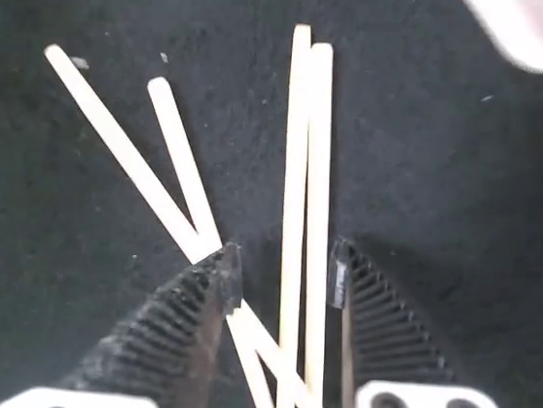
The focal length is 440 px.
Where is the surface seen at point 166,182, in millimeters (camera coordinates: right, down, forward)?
(-31, -6, 132)

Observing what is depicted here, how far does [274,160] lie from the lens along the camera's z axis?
131 millimetres

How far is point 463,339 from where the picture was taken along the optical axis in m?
0.146

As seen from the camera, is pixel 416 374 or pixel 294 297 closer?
pixel 416 374

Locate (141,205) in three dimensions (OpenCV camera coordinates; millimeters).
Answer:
(-39, 1, 134)

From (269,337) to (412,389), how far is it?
0.071 meters

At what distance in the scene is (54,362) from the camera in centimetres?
14.6

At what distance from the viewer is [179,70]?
0.407 ft

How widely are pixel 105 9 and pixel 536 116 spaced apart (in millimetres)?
125

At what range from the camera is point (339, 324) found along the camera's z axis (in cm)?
14.5

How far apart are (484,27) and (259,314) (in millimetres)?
107

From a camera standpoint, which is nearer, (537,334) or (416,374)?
(416,374)

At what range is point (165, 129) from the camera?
12.8cm

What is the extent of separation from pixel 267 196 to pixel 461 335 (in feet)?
0.260

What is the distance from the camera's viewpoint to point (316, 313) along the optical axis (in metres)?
0.143

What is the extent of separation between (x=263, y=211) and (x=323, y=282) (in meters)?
0.030

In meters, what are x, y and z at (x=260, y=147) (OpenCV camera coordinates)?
(-0.003, -0.017, 0.130)

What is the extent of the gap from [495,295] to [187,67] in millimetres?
119

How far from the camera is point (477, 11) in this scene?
0.122 m

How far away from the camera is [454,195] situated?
135 millimetres

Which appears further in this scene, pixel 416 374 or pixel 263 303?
pixel 263 303
